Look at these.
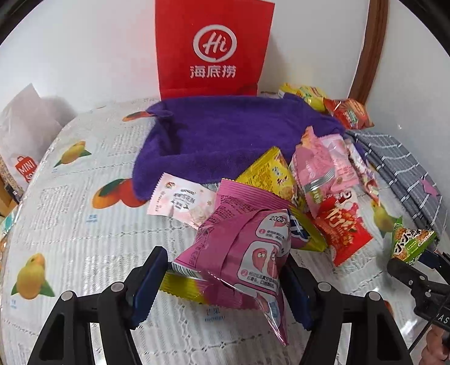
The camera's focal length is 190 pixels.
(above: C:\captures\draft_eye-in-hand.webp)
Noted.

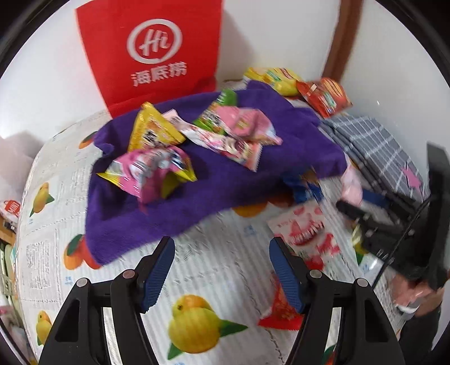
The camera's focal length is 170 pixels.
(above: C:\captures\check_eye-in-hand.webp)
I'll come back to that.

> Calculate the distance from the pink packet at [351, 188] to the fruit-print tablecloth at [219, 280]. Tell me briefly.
Best guess: 19.1 centimetres.
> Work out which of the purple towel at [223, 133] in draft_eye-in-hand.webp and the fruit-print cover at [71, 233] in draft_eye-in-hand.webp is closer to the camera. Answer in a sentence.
The fruit-print cover is nearer.
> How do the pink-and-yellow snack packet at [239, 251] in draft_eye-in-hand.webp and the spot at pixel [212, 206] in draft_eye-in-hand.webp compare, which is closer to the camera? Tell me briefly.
the pink-and-yellow snack packet at [239, 251] in draft_eye-in-hand.webp
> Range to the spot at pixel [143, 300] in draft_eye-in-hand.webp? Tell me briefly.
6.3 centimetres or so.
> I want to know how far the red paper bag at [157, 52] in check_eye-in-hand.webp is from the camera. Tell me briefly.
Approximately 20.7 centimetres.
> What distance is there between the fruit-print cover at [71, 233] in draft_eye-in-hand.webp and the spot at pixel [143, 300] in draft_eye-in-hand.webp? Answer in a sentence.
It's about 17.5 centimetres.
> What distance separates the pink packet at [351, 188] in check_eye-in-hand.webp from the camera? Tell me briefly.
About 17.4 centimetres from the camera.
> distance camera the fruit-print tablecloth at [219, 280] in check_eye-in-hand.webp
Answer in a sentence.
The camera is 15.1 centimetres from the fruit-print tablecloth at [219, 280] in check_eye-in-hand.webp.
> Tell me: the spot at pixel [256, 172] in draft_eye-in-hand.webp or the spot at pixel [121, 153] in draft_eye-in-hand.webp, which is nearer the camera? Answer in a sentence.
That's the spot at pixel [256, 172] in draft_eye-in-hand.webp.
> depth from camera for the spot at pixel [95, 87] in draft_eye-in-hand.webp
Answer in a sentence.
That's 37.1 centimetres.
